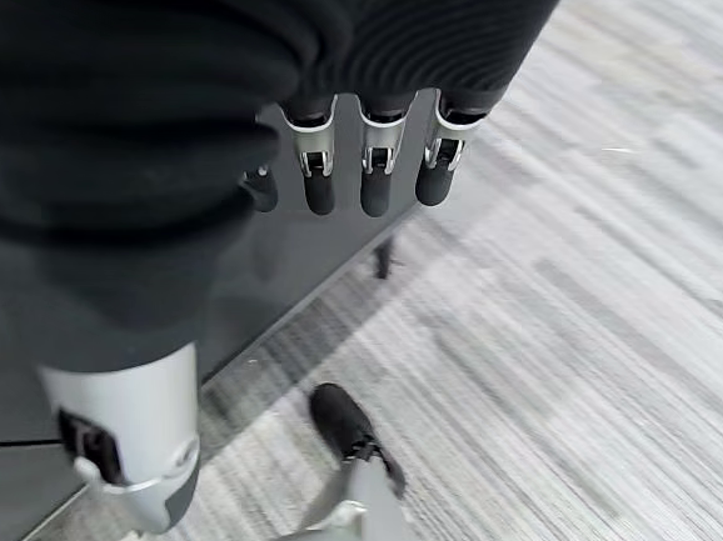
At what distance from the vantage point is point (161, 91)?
50 millimetres

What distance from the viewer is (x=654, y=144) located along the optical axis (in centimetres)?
75.9

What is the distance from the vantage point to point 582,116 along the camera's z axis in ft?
2.60

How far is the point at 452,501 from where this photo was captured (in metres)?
0.53

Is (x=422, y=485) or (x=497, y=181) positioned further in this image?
(x=497, y=181)

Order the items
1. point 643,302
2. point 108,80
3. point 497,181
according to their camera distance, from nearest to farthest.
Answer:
1. point 108,80
2. point 643,302
3. point 497,181

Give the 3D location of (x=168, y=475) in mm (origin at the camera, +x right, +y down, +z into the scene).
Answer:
(-51, 54, 99)

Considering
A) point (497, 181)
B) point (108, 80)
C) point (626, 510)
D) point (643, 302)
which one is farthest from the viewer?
point (497, 181)

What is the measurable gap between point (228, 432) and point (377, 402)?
0.23 m

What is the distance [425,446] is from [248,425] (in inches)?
10.64

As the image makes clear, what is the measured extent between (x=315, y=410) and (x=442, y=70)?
55.0 cm

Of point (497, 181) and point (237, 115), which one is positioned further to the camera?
point (497, 181)

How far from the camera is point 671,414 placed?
562 mm

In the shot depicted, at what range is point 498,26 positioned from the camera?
71mm

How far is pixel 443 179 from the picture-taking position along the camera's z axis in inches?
6.21

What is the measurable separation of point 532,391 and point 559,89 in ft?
1.97

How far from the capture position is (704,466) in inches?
20.94

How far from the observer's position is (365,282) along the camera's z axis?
2.216ft

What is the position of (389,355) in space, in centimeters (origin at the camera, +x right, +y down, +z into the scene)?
(4.4, 13.7, 62.1)

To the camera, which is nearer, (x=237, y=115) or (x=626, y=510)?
(x=237, y=115)

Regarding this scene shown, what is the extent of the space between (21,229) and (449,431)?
594mm

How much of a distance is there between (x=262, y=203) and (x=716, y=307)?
28.83 inches

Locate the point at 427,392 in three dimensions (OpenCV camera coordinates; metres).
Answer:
(0.100, 0.188, 0.593)
